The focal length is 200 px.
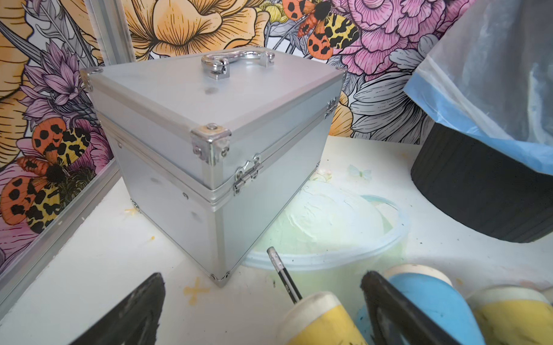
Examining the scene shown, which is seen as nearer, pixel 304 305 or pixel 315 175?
pixel 304 305

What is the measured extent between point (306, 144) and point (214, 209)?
150mm

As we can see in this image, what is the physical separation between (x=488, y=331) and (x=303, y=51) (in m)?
0.409

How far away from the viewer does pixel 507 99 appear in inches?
8.95

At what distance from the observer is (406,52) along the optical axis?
1.291 feet

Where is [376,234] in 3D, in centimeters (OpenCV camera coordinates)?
(13.5, 7.9, 28.4)

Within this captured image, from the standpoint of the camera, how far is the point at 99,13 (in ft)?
0.979

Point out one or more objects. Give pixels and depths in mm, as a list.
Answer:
- yellow sharpener [322, 327]: 115 mm
- pencil [284, 277]: 152 mm

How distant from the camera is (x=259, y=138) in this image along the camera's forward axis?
14.5 centimetres

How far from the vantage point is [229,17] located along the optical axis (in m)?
0.346

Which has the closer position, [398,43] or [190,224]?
[190,224]

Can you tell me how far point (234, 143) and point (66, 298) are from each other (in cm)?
21.4

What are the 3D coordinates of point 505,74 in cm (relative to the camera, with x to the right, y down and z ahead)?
(24.2, -9.8, 22.7)

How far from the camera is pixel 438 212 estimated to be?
0.332m

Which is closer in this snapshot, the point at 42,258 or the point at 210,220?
the point at 210,220

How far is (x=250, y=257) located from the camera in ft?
0.759

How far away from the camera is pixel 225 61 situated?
18.6 cm

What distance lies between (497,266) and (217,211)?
0.357 metres
